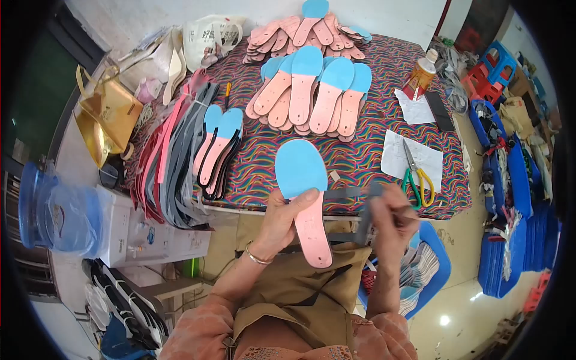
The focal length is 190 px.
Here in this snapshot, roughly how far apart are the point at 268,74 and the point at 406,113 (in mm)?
430

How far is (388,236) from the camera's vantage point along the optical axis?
0.662ft

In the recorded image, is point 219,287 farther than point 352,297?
No

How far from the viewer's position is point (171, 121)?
0.504 meters

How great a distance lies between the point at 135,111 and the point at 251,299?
2.885 ft

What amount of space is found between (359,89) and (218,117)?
398 millimetres

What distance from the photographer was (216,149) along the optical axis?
45.3 centimetres

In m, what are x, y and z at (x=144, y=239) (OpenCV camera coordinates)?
(-0.602, 0.266, 0.580)

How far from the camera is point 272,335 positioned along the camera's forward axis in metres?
0.189

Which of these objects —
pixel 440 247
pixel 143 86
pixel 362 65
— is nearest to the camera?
pixel 362 65

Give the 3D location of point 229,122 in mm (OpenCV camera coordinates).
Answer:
(-150, -146, 459)

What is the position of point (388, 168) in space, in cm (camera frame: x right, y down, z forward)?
(26.1, -2.2, 41.9)

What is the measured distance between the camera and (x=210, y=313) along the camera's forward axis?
22.4 cm

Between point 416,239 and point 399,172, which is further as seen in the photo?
point 416,239

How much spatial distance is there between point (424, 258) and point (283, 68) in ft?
3.927

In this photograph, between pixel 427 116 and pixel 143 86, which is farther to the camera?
pixel 143 86

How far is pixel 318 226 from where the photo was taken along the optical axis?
28.0 centimetres

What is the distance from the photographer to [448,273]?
2.354ft

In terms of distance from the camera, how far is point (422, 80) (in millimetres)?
370

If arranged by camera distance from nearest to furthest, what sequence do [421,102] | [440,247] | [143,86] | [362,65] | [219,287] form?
1. [219,287]
2. [362,65]
3. [421,102]
4. [143,86]
5. [440,247]

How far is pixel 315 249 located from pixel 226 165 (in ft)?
0.992

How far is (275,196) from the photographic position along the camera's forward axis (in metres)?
0.299

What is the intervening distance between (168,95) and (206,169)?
0.446m
